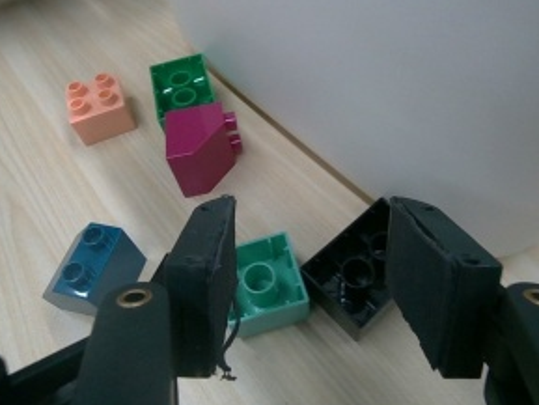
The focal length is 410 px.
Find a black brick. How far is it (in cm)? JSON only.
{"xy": [349, 277], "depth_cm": 15.7}
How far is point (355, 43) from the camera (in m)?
0.128
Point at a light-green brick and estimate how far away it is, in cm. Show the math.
Location: (267, 284)
Opposite edges: (250, 241), (276, 327)
Apparent size = sqrt((276 - 250)**2 + (327 - 241)**2) = 90 px
Physical size ~ 3.5 cm
Depth = focal length * physical size / apparent size = 410 * 3.5 / 90 = 15.9 cm
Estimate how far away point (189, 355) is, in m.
0.075
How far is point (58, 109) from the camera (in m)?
0.258
